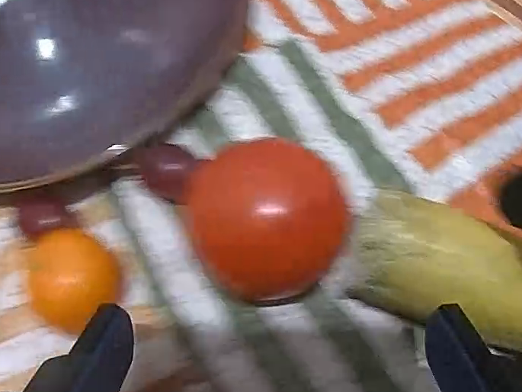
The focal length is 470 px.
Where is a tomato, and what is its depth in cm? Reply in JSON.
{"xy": [267, 219], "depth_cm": 12.4}
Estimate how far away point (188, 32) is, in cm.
19.5
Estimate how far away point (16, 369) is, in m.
0.133
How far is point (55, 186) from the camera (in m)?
0.164
